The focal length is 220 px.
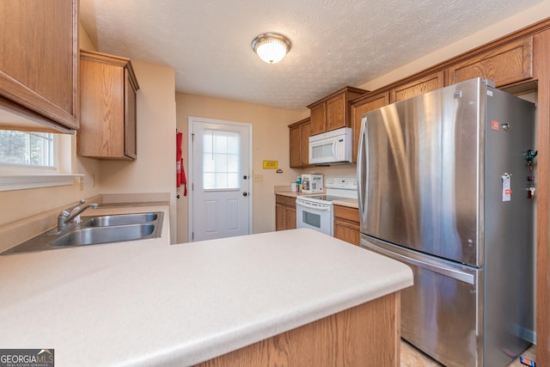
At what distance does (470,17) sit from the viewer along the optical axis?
168 centimetres

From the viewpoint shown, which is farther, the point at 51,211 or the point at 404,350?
the point at 404,350

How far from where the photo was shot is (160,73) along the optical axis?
7.93ft

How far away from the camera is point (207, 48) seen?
2088 millimetres

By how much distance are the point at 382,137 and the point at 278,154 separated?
235cm

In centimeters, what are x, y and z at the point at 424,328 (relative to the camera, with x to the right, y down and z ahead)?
(100, 97, 148)

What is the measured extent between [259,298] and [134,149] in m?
2.29

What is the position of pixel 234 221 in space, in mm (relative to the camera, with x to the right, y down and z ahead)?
(-655, 607, 3566)

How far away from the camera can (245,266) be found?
677mm

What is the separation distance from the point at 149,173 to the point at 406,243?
2.49m

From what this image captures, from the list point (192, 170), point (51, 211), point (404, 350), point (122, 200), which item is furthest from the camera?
point (192, 170)

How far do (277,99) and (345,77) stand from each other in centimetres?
110

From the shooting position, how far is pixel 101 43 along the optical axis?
1.99 meters

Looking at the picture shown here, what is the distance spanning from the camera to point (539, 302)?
4.39 ft

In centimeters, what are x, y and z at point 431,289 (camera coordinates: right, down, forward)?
(101, 68, 143)

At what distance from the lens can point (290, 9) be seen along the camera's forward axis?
5.21 ft

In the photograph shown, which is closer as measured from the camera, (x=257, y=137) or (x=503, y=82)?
(x=503, y=82)

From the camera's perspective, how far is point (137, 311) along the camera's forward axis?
45cm

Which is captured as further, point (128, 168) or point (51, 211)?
point (128, 168)

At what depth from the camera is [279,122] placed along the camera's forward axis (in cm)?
394

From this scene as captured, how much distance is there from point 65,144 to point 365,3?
2334mm

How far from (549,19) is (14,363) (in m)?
2.48

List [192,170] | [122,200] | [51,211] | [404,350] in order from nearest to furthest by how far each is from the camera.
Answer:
[51,211]
[404,350]
[122,200]
[192,170]
